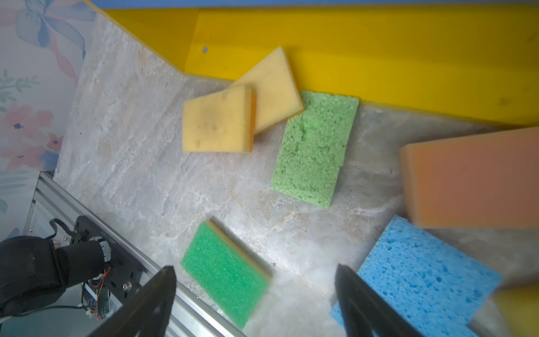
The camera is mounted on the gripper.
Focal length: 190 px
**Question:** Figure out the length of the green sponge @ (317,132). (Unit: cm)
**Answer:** Approx. 11.4 centimetres.

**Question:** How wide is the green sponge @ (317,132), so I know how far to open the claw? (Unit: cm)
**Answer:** Approx. 6.9 centimetres.

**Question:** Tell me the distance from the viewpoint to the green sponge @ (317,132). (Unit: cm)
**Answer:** Approx. 21.0 centimetres.

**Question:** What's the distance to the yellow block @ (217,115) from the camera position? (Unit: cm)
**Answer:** Approx. 23.1 centimetres.

